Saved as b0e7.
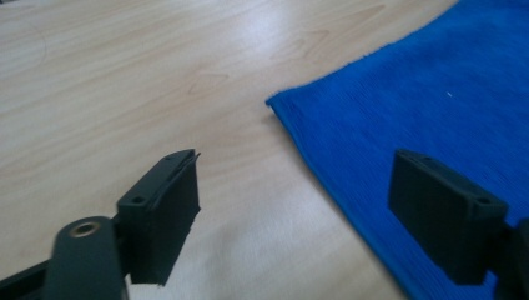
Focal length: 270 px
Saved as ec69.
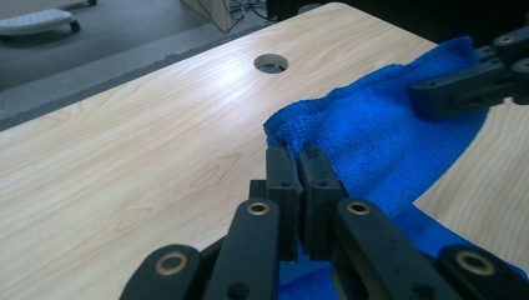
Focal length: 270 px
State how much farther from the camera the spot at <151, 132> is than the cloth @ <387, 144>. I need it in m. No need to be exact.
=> 0.16 meters
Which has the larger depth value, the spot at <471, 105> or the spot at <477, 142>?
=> the spot at <477, 142>
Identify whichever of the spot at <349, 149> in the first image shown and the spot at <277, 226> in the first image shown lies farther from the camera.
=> the spot at <349, 149> in the first image shown
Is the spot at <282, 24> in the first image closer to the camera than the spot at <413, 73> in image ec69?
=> nope
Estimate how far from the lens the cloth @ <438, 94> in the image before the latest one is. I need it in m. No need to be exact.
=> 0.19 meters
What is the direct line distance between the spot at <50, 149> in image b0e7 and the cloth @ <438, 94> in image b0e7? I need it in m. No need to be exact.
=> 0.26 meters
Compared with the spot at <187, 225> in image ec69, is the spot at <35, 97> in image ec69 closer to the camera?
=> nope
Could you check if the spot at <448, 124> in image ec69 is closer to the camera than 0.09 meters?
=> nope
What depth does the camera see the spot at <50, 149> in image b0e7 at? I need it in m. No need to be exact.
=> 0.17 meters
